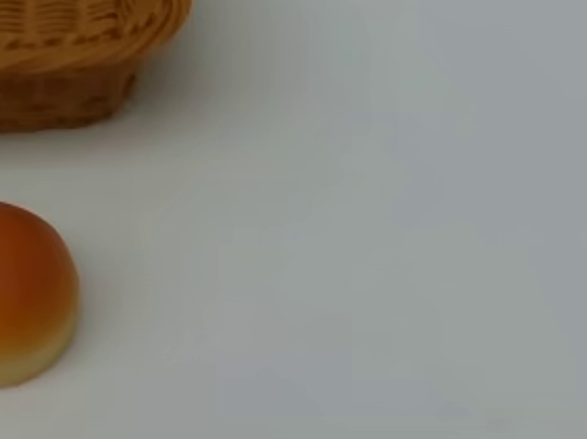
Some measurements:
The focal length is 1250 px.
Prompt: Determine the distance from the surface at column 511, row 196 to the surface at column 325, row 119. (in centimetres) Leave out the unit.
Response: 8.7

Prompt: Are the camera and the surface at column 88, row 298 less than 40cm apart?
Response: No.

Prompt: How far does the camera sit from the surface at column 53, row 294? (in centimetres) Leave out the unit.
Response: 43.2

Prompt: depth from camera for the surface at column 511, row 196
(in centimetres) Leave out the unit.
Response: 51.1

Prompt: Estimate the distance from the camera to the surface at column 392, row 288. (in centimetres) Leave out the unit.
Response: 47.8

Prompt: If you measured straight from the surface at column 381, row 161 to the surface at column 88, row 298 with a ruler, what would you get? (in centimetres) Leave out the unit.
Response: 13.7

